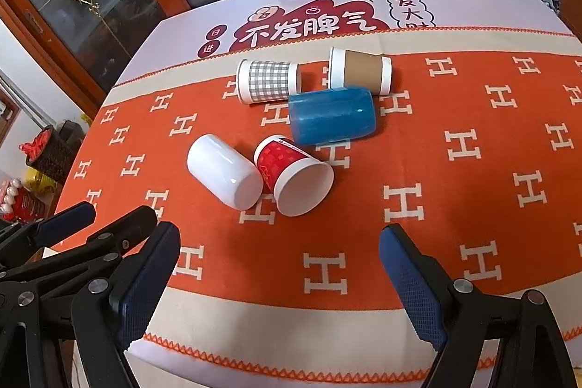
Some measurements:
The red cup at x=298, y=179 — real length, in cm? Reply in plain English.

The estimated length of the red cup at x=298, y=179 is 9.7 centimetres.

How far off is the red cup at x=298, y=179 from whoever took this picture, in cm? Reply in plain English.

Looking through the camera, the red cup at x=298, y=179 is about 29.6 centimetres away.

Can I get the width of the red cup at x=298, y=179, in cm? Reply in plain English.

The real width of the red cup at x=298, y=179 is roughly 6.0 centimetres.

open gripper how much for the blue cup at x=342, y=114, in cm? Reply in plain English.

The blue cup at x=342, y=114 measures 6.5 centimetres across.

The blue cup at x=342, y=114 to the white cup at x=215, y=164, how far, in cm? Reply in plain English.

The estimated distance from the white cup at x=215, y=164 to the blue cup at x=342, y=114 is 16.4 centimetres.

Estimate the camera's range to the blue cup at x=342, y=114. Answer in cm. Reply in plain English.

The z-distance from the camera to the blue cup at x=342, y=114 is 33.7 centimetres.

